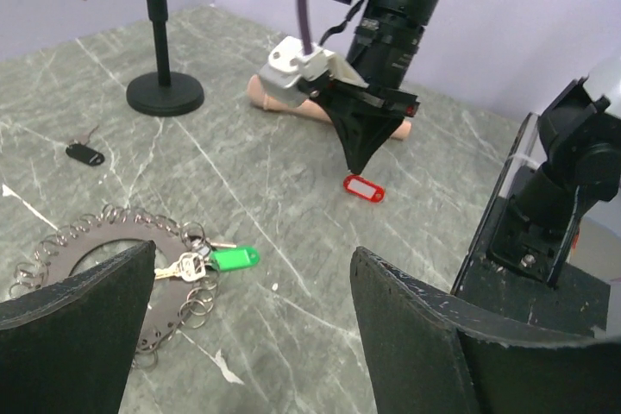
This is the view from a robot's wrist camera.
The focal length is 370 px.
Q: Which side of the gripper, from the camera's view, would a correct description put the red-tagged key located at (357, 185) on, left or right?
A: right
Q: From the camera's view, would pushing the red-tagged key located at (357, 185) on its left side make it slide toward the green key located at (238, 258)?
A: no
